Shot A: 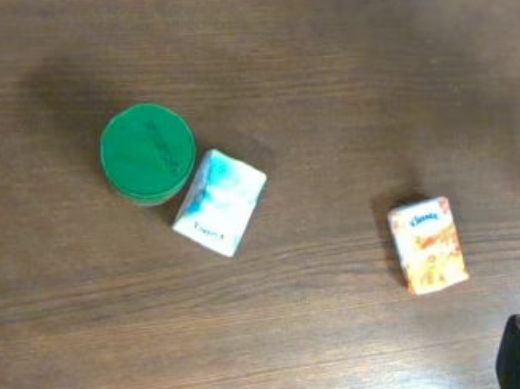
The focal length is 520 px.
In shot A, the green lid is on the left.
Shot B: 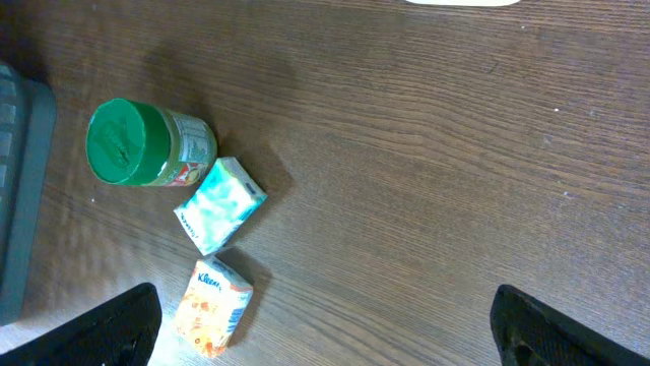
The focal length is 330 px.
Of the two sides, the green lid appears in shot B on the left.
